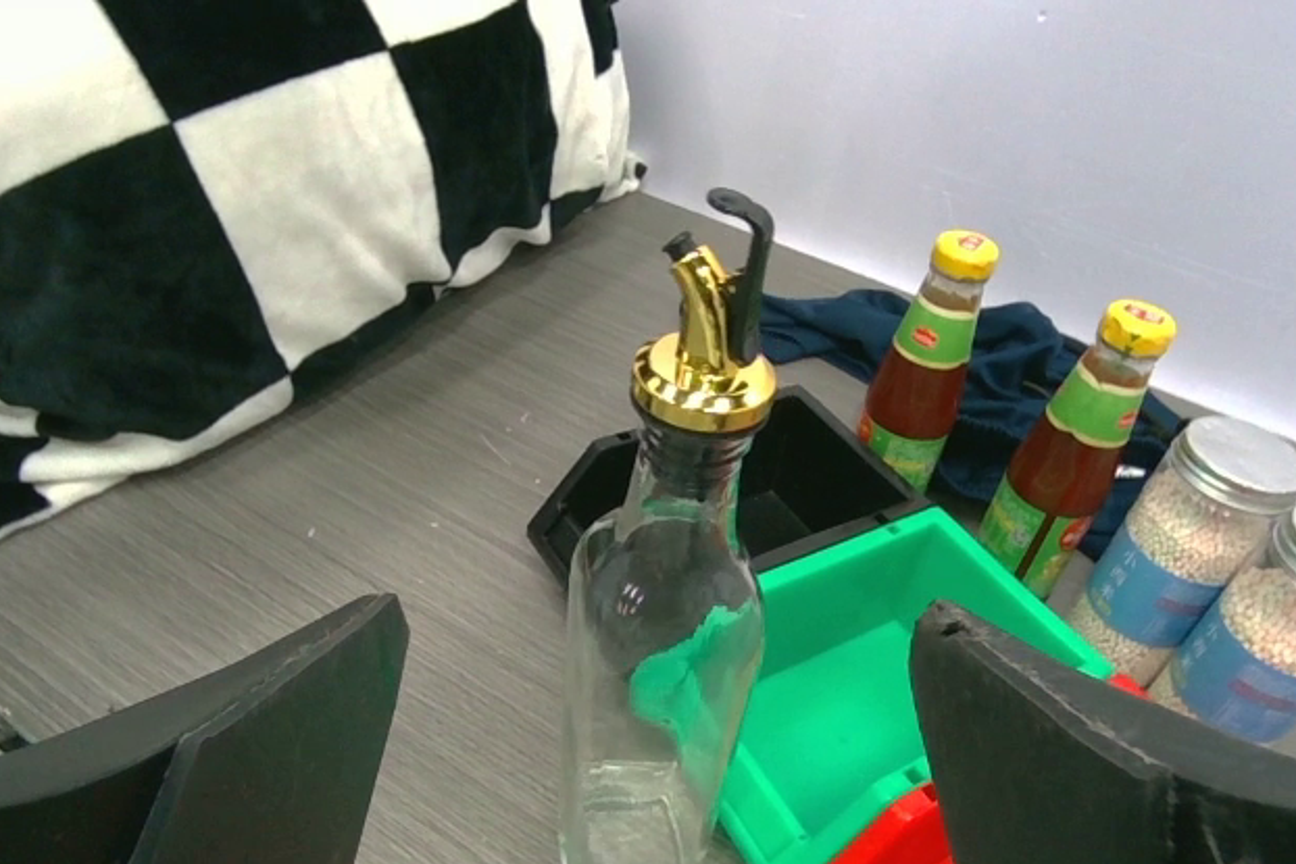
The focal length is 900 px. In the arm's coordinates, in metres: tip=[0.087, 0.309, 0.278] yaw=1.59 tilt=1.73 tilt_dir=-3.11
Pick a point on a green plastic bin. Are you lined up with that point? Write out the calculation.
Green plastic bin: at (828, 760)
Going straight down, the gripper lands: below the image
Gap right in the image ≈ 0.103 m
Gap up in the image ≈ 0.151 m
Image right, in the arm's axes = (cos(yaw), sin(yaw)) = (cos(1.59), sin(1.59)) = (-0.019, 1.000)
Image up, in the arm's axes = (-sin(yaw), cos(yaw)) = (-1.000, -0.019)
Move = gap right × image right + gap up × image up = 0.103 × (-0.019, 1.000) + 0.151 × (-1.000, -0.019) = (-0.153, 0.100) m
New position = tip + move = (0.087, 0.309) + (-0.153, 0.100) = (-0.066, 0.409) m
Distance to move = √((-0.153)² + 0.100²) = 0.183 m
Lined up (within 0.02 m)? 0.183 ≥ 0.02, so no
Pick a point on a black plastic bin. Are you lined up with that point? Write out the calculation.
Black plastic bin: at (821, 490)
Going straight down, the gripper lands: below the image
Gap right in the image ≈ 0.115 m
Gap up in the image ≈ 0.315 m
Image right, in the arm's axes = (cos(yaw), sin(yaw)) = (cos(1.59), sin(1.59)) = (-0.019, 1.000)
Image up, in the arm's axes = (-sin(yaw), cos(yaw)) = (-1.000, -0.019)
Move = gap right × image right + gap up × image up = 0.115 × (-0.019, 1.000) + 0.315 × (-1.000, -0.019) = (-0.317, 0.109) m
New position = tip + move = (0.087, 0.309) + (-0.317, 0.109) = (-0.230, 0.418) m
Distance to move = √((-0.317)² + 0.109²) = 0.335 m
Lined up (within 0.02 m)? 0.335 ≥ 0.02, so no
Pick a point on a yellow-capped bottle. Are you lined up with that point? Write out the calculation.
Yellow-capped bottle: at (1055, 488)
Going straight down, the gripper lands: below the image
Gap right in the image ≈ 0.220 m
Gap up in the image ≈ 0.258 m
Image right, in the arm's axes = (cos(yaw), sin(yaw)) = (cos(1.59), sin(1.59)) = (-0.019, 1.000)
Image up, in the arm's axes = (-sin(yaw), cos(yaw)) = (-1.000, -0.019)
Move = gap right × image right + gap up × image up = 0.220 × (-0.019, 1.000) + 0.258 × (-1.000, -0.019) = (-0.262, 0.215) m
New position = tip + move = (0.087, 0.309) + (-0.262, 0.215) = (-0.175, 0.524) m
Distance to move = √((-0.262)² + 0.215²) = 0.339 m
Lined up (within 0.02 m)? 0.339 ≥ 0.02, so no
